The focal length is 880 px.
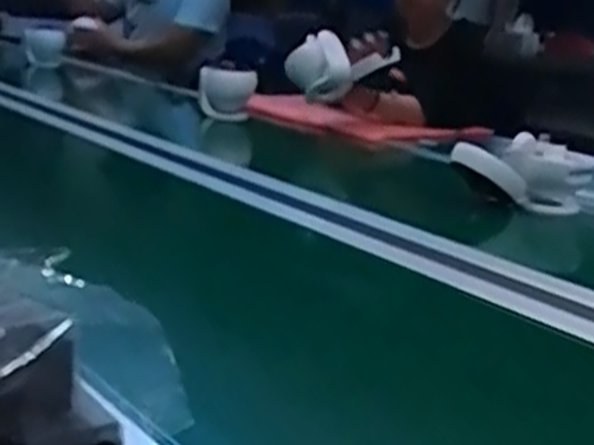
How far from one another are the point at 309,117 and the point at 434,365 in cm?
78.3

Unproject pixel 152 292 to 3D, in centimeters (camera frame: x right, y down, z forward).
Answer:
(-24.4, 11.8, 149.0)

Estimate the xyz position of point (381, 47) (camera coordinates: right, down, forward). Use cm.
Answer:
(16.0, -33.0, 166.4)

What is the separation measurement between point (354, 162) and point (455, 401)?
86.7cm

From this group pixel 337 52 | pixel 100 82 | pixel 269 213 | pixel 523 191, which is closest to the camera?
pixel 523 191

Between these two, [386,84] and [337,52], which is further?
[386,84]

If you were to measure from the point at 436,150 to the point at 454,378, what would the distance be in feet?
2.396

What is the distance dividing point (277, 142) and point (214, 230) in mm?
389

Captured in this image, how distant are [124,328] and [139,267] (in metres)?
1.097

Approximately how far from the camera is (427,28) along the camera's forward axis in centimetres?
185.9

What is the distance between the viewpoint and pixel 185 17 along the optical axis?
2.477m

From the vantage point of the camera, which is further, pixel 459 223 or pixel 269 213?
pixel 459 223

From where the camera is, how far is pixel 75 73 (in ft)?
7.717

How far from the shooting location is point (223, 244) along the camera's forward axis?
1.463 meters

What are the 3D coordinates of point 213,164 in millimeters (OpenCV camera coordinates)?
(-141, -98, 1494)

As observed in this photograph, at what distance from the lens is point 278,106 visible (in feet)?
5.733

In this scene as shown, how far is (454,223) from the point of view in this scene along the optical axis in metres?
1.852

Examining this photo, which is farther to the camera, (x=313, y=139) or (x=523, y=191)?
(x=313, y=139)

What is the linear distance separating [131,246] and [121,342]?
3.653ft

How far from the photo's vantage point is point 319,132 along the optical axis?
1.771m

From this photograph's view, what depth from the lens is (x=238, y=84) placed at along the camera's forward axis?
5.547 ft

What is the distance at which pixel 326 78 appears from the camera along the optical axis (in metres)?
1.518

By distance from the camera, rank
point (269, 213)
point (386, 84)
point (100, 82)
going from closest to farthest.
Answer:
point (269, 213) < point (386, 84) < point (100, 82)
